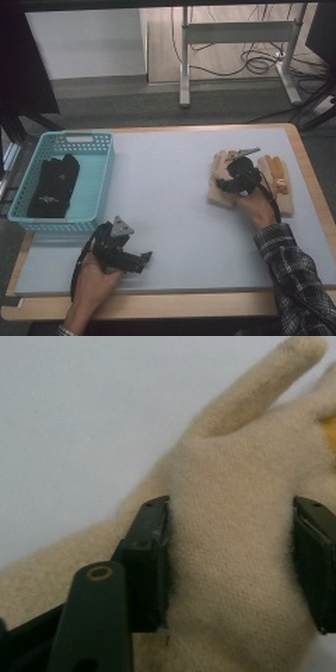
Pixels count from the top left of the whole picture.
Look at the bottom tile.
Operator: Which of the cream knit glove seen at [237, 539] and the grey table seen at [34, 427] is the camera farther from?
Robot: the grey table
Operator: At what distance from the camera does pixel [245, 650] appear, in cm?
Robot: about 7.1 centimetres
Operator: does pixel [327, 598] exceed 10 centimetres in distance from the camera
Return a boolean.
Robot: false
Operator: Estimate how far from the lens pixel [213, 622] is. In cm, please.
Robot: about 7.3 centimetres
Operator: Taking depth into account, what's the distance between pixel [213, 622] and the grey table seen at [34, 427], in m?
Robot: about 0.118 metres
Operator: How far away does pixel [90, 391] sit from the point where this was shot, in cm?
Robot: about 15.0 centimetres
